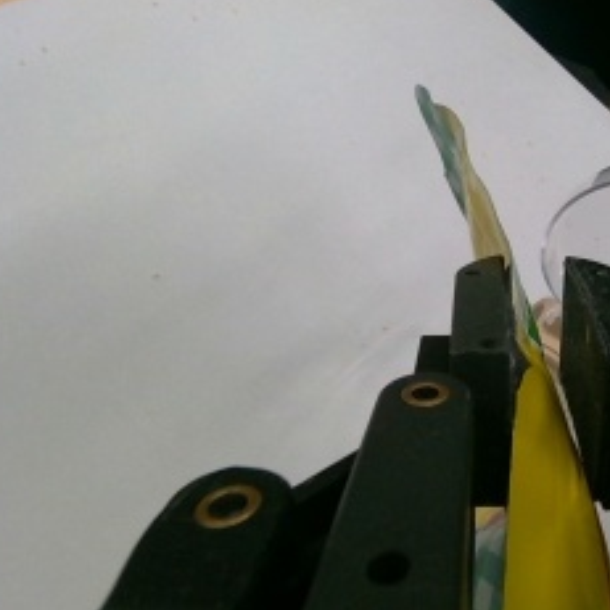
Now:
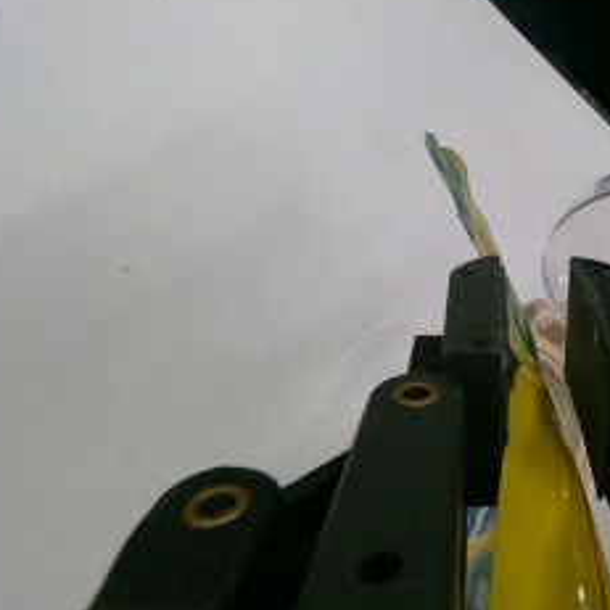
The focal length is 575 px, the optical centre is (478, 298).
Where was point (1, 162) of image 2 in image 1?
[44, 181]
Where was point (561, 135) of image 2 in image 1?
[580, 141]
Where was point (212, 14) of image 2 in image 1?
[237, 39]
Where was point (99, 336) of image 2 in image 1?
[128, 340]
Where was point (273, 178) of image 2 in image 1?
[293, 189]
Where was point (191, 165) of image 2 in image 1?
[216, 179]
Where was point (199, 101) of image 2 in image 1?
[224, 120]
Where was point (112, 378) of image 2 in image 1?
[139, 380]
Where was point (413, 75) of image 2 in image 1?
[430, 88]
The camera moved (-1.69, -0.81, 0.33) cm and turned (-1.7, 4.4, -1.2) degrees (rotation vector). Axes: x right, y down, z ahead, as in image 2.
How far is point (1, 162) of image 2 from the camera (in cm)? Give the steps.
In image 1: (44, 181)
Lens distortion: small
With the camera's turn undone = (44, 181) rotated by (1.7, -4.4, 1.2) degrees = (-30, 145)
Parallax in x = -30 − 1 = -31 px
Pixels from centre = -30 − 478 = -508 px
Depth = (focal length × move right − pixels from centre × move ahead) / parallax = (575 × (-1.69) − (-508) × 0.33) / (-31) = (-971.75 − (-167.64)) / (-31) = -804.11 / (-31) = 25.9 cm
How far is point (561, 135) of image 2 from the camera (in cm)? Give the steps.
In image 1: (580, 141)
Lens distortion: small
With the camera's turn undone = (580, 141) rotated by (1.7, -4.4, 1.2) degrees = (539, 126)
Parallax in x = 539 − 561 = -22 px
Pixels from centre = 539 − 478 = 61 px
Depth = (focal length × move right − pixels from centre × move ahead) / parallax = (575 × (-1.69) − 61 × 0.33) / (-22) = (-971.75 − 20.13) / (-22) = -991.88 / (-22) = 45.1 cm
